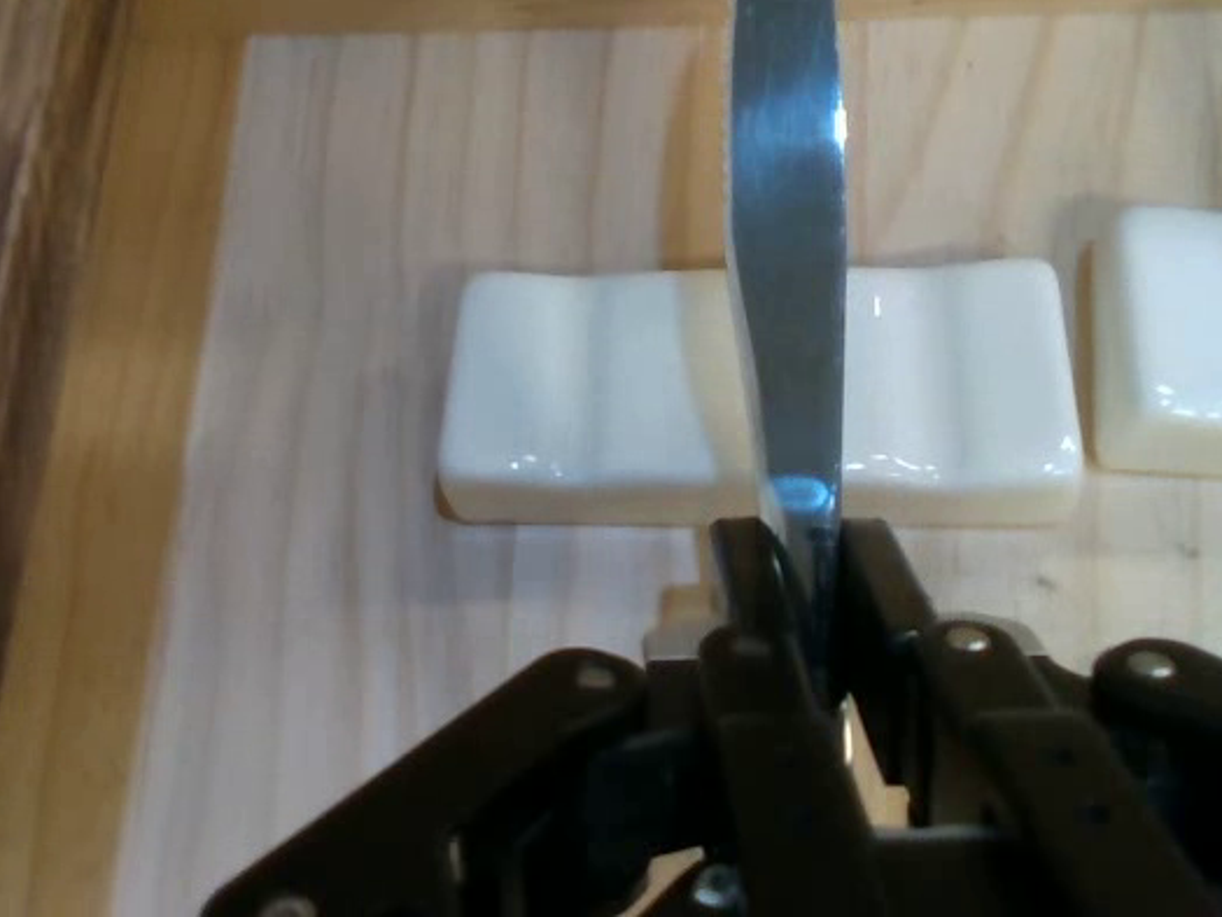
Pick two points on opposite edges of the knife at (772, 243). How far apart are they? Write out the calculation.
Physical size: about 1.4 cm
Edge pixels: (731, 243), (845, 243)
Size in pixels = 845 - 731 = 114 px
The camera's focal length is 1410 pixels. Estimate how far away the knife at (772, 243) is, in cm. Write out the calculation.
Depth = focal length * physical size / size in pixels = 1410 * 1.4 / 114 = 17.3 cm
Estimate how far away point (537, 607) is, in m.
0.25
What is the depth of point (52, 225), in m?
0.17
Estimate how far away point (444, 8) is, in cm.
28.7
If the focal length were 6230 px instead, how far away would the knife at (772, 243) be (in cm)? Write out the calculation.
Depth = focal length * physical size / size in pixels = 6230 * 1.4 / 114 = 76.5 cm
